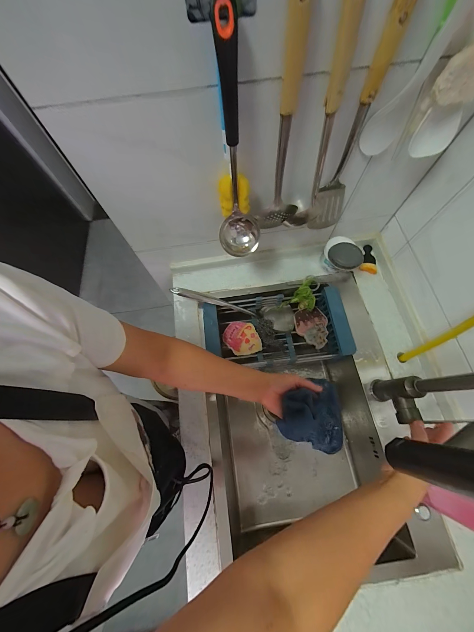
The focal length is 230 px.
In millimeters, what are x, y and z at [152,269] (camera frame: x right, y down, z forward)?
(-237, -130, 653)

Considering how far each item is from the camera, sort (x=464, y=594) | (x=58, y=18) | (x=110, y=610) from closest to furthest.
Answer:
(x=110, y=610) < (x=58, y=18) < (x=464, y=594)

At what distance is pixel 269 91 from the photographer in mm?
325

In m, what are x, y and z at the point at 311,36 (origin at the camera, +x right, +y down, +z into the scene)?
(0.090, -0.336, 0.279)

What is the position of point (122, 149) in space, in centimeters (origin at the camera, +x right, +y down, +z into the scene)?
(-17.8, -25.8, 35.9)

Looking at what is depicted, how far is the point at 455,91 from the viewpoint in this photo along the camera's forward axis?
1.069ft

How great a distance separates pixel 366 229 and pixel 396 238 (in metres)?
0.08

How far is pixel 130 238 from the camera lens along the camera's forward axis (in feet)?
1.81

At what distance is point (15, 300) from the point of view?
7.52 inches

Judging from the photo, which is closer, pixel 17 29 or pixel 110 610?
pixel 110 610

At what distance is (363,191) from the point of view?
514 millimetres

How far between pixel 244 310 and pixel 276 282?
0.405 ft

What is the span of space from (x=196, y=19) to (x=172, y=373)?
1.445ft

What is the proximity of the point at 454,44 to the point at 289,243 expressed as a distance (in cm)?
40.5

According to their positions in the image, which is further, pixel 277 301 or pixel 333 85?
pixel 277 301

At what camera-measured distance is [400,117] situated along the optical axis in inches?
14.56

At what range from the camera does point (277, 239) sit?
62.9 centimetres

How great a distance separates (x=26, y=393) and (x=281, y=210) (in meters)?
0.47

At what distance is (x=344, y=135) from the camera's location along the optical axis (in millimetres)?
379

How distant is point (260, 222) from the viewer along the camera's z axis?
0.52m

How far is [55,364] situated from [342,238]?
25.77 inches

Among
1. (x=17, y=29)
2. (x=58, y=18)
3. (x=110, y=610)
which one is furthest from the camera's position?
(x=17, y=29)

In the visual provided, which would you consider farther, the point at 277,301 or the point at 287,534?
the point at 277,301
